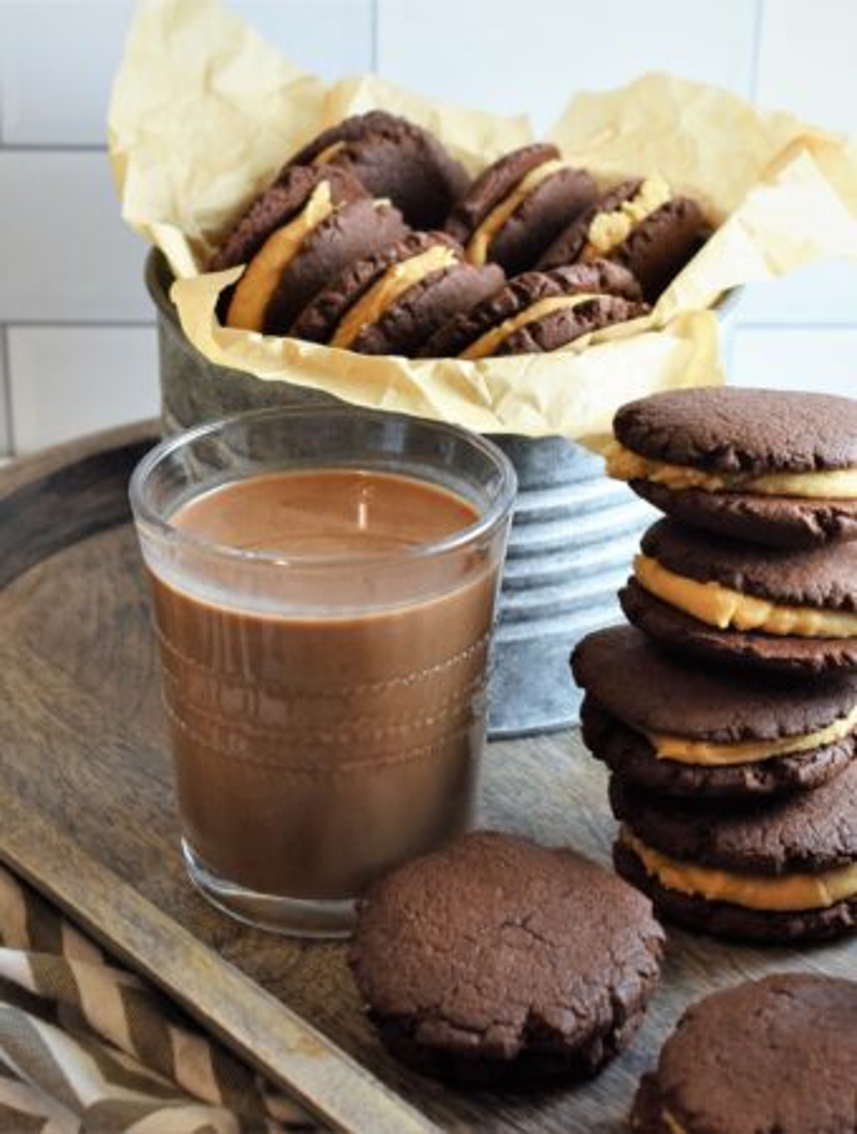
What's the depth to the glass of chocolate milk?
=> 22.7in
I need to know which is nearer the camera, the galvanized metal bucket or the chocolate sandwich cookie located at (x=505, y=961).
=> The chocolate sandwich cookie
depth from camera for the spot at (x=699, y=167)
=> 28.7in
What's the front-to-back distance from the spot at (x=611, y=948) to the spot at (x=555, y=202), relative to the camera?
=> 5.4in
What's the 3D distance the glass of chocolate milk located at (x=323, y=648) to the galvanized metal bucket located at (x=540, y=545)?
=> 3.6in
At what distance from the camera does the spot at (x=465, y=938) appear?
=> 22.0in
